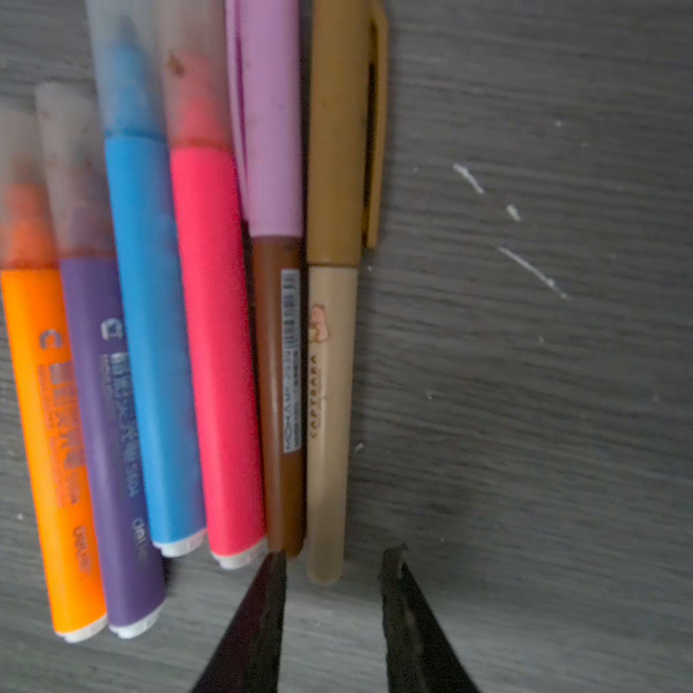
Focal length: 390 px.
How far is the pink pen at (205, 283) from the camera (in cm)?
9.0
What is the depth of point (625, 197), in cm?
9.3
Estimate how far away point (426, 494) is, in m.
0.108
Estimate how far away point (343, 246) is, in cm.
9.0
